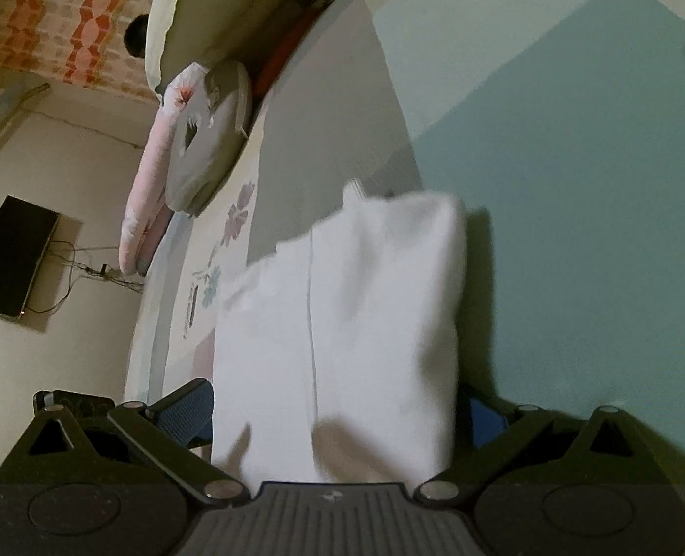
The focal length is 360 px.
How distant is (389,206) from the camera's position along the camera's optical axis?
0.15 m

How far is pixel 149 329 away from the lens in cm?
91.3

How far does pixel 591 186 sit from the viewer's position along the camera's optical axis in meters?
0.11

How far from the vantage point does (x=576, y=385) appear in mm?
97

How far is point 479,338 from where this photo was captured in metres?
0.13

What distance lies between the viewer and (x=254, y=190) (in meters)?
0.45

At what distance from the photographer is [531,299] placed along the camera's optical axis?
121 mm

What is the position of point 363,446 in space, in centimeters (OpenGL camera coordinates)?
(0.8, -6.1, -12.4)

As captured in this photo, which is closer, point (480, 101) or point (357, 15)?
point (480, 101)

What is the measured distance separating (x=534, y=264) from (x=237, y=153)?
0.58 metres

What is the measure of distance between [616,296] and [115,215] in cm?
259.5

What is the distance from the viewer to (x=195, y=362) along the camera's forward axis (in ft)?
1.49

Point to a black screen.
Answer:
(9, 256)

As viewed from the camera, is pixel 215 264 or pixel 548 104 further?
pixel 215 264

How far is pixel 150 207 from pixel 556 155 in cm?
122.0

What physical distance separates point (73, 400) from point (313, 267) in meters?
0.27

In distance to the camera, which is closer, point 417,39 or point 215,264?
point 417,39

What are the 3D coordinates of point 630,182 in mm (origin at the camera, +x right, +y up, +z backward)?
(100, 35, -96)
